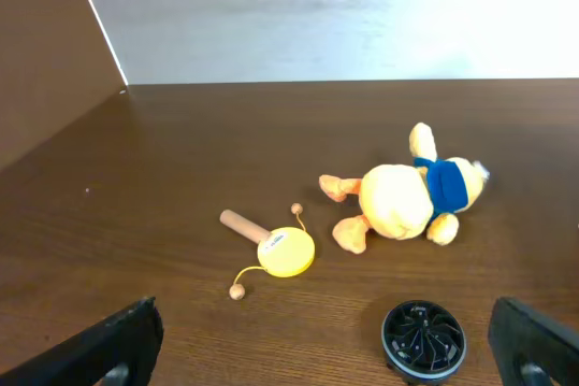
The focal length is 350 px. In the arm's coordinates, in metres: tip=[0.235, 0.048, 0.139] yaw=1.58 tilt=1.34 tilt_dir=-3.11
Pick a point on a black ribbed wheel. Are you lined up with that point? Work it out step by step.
Black ribbed wheel: pixel (423, 337)
Where the gripper would land if lowered vertically: below the image
Gap right in the image ~ 0.050 m
Gap up in the image ~ 0.061 m
Image right, in the arm's axes = (cos(yaw), sin(yaw)) = (cos(1.58), sin(1.58)) = (-0.009, 1.000)
Image up, in the arm's axes = (-sin(yaw), cos(yaw)) = (-1.000, -0.009)
Move = gap right * image right + gap up * image up = 0.050 * (-0.009, 1.000) + 0.061 * (-1.000, -0.009) = (-0.061, 0.049) m
Target = tip + move = (0.235, 0.048) + (-0.061, 0.049) = (0.174, 0.097) m
Distance to move = sqrt((-0.061)**2 + 0.049**2) = 0.078 m
Lined up (within 0.02 m)? 0.078 >= 0.02, so no
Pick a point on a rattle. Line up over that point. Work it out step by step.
Rattle: pixel (287, 243)
Where the gripper would land if lowered vertically: below the image
Gap right in the image ~ -0.049 m
Gap up in the image ~ 0.159 m
Image right, in the arm's axes = (cos(yaw), sin(yaw)) = (cos(1.58), sin(1.58)) = (-0.009, 1.000)
Image up, in the arm's axes = (-sin(yaw), cos(yaw)) = (-1.000, -0.009)
Move = gap right * image right + gap up * image up = -0.049 * (-0.009, 1.000) + 0.159 * (-1.000, -0.009) = (-0.159, -0.050) m
Target = tip + move = (0.235, 0.048) + (-0.159, -0.050) = (0.076, -0.002) m
Distance to move = sqrt((-0.159)**2 + (-0.050)**2) = 0.167 m
Lined up before moving (within 0.02 m)? 0.167 >= 0.02, so no
